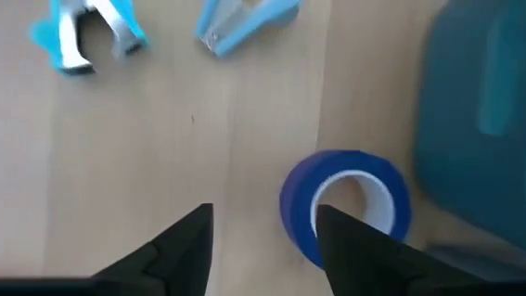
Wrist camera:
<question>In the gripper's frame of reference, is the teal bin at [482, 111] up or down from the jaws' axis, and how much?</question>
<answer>Up by 3.4 cm.</answer>
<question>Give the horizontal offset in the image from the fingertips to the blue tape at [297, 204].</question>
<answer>Right by 1.5 cm.</answer>
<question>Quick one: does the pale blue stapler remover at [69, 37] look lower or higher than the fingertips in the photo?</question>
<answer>Higher.</answer>
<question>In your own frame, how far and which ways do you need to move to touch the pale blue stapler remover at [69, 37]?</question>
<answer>Left by 8.7 cm, up by 6.2 cm, forward by 4.8 cm.</answer>
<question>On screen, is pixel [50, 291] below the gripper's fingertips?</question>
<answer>Yes.</answer>
